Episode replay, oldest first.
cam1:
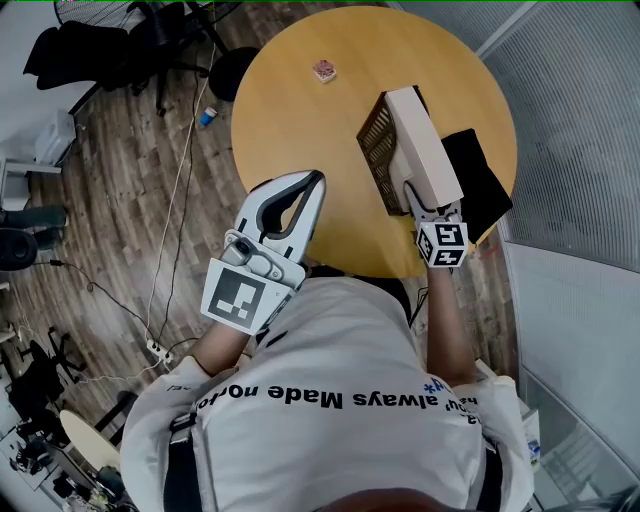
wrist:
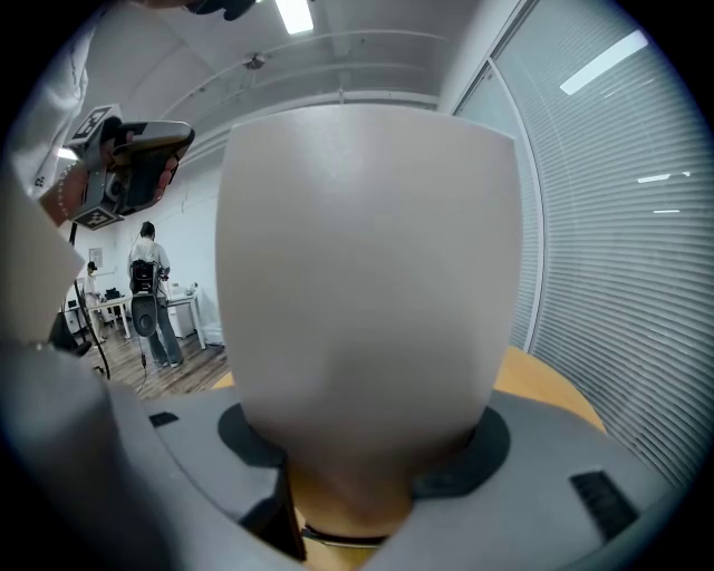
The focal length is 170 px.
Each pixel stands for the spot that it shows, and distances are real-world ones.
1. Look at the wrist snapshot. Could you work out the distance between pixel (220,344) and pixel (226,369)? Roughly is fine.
It's about 0.7 m.
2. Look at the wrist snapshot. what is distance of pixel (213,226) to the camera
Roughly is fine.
Roughly 2.0 m from the viewpoint.
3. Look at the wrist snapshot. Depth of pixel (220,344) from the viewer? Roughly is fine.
It's 1.9 m away.
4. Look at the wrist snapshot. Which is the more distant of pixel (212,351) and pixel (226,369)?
Pixel (212,351) sits farther back.
